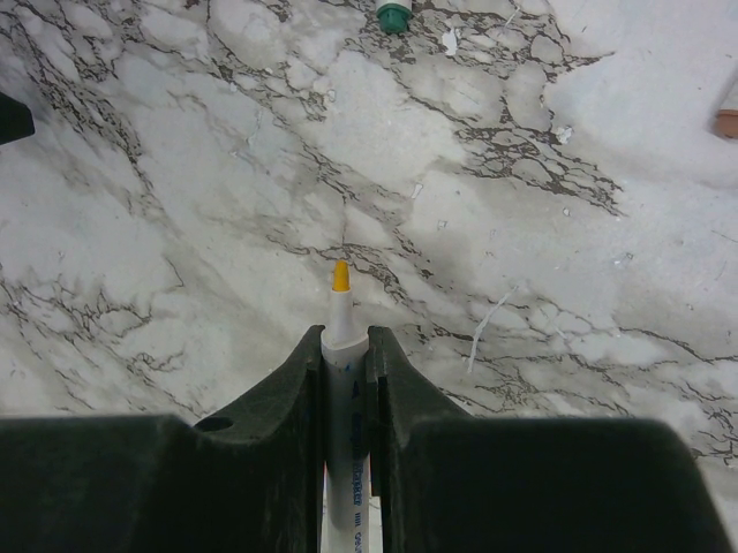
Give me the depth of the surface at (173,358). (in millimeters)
The camera is separated from the surface at (173,358) by 228 millimeters.
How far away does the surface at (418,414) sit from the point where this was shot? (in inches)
In camera coordinates, the surface at (418,414) has a depth of 3.1 inches.
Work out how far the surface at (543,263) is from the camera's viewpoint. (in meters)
The distance from the camera to the surface at (543,263) is 0.182 meters.
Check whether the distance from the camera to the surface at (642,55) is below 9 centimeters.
No.
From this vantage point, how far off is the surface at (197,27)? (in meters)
In this image, the depth of the surface at (197,27) is roughly 0.190 meters.
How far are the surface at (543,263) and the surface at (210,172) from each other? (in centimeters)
A straight line from the surface at (543,263) to the surface at (210,172) would be 14.9 centimeters long.
